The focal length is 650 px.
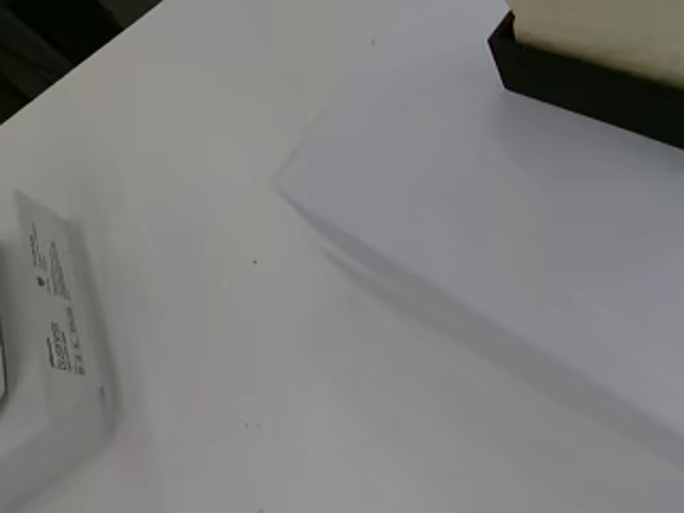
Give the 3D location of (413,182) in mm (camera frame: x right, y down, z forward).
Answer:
(31, -34, 297)

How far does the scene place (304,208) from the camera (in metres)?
0.323

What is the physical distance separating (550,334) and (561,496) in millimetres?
113

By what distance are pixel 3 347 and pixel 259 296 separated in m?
0.173

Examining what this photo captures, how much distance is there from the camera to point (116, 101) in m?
0.611

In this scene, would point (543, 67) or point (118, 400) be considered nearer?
point (543, 67)

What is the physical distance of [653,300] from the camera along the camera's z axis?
230 millimetres

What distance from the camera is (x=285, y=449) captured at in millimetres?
383

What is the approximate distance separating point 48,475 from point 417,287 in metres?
0.310

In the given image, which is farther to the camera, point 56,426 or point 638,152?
point 56,426

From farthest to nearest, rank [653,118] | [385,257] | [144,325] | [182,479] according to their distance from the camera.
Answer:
[144,325] → [182,479] → [385,257] → [653,118]

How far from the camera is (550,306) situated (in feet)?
0.805

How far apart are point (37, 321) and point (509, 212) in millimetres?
333

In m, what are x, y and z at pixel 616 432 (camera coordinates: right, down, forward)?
(0.129, 0.084, 0.312)

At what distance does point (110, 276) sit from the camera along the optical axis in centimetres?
51.1

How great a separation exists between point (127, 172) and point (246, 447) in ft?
0.920

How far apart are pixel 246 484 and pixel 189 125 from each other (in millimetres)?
306

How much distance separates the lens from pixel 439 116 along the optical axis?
305 mm

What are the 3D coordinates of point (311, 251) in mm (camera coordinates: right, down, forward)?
(-23, -4, 439)

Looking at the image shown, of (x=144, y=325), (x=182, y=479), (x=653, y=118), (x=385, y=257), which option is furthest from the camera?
(x=144, y=325)

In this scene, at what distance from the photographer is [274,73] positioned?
0.533m

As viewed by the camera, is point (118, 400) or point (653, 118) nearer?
point (653, 118)

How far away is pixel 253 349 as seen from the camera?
0.424 meters
